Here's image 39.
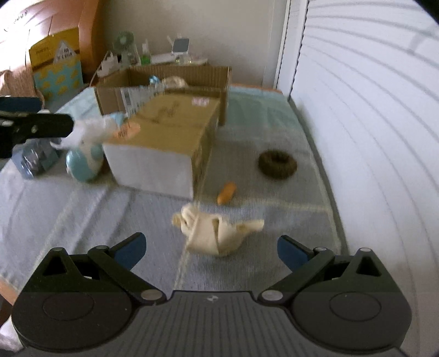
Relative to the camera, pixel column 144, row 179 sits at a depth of 202 mm.
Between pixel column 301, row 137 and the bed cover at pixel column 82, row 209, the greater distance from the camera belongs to pixel column 301, row 137.
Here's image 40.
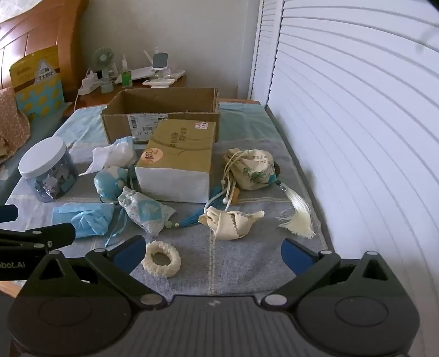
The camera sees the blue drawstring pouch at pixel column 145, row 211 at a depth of 246 mm.
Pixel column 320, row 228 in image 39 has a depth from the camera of 188 mm.
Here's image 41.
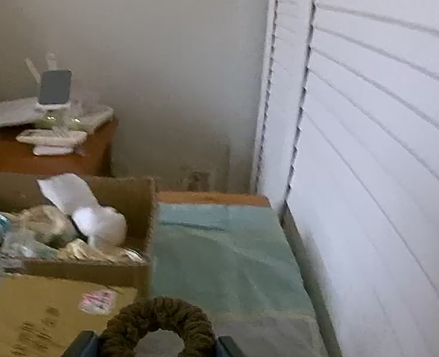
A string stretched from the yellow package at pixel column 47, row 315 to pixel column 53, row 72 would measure 651 mm.
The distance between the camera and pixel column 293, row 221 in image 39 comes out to 194 mm.
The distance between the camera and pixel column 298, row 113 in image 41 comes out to 528 mm.
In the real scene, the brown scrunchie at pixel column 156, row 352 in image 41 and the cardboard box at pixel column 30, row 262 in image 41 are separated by 113 mm, point to point.
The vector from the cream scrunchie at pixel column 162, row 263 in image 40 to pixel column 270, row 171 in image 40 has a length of 187 mm.
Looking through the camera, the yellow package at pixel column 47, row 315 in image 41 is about 248 mm away.
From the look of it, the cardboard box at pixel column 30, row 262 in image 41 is 291 mm from the camera.
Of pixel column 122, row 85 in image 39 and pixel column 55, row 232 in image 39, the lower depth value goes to pixel column 55, row 232 in image 39.
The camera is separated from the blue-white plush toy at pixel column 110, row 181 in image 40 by 261 mm.
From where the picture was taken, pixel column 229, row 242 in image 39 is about 149 mm away.
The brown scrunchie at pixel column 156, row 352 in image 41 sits 302 mm from the camera.
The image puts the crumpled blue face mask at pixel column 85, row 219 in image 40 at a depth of 219 mm.
